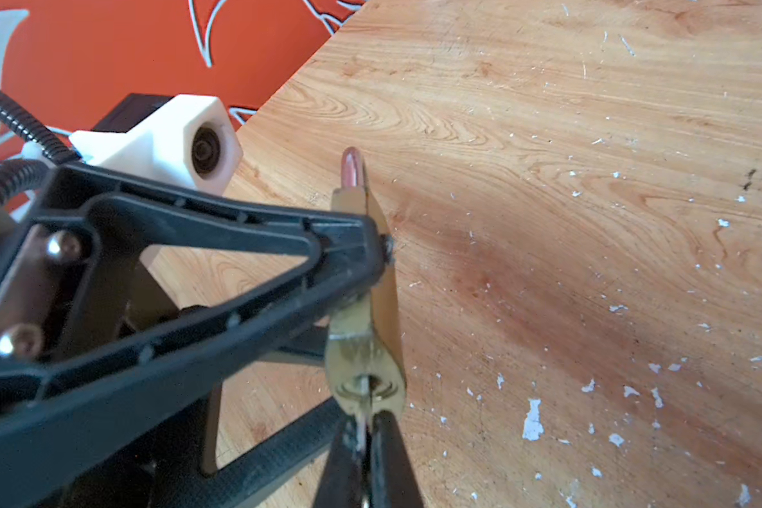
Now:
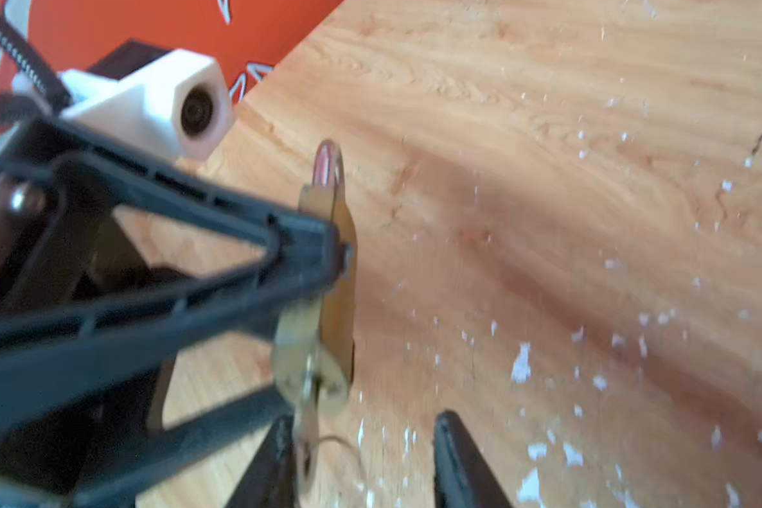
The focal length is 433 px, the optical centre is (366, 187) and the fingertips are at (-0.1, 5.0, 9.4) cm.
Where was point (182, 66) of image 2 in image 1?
[187, 107]
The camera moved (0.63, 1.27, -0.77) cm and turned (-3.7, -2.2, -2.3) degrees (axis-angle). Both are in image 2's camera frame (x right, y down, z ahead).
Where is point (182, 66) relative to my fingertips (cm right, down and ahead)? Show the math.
Match in image 1: (187, 107)
Lens distortion: small, but non-square pixels can throw off triangulation
Depth: about 16.6 cm
Right of the camera: about -7.1 cm
Down from the camera: about -4.3 cm
From the fingertips = (right, down, depth) - fingertips = (-7.1, -4.3, 16.6) - (-0.1, 5.0, 9.4) = (-7.0, -9.3, 7.2) cm
Between the fingers? no
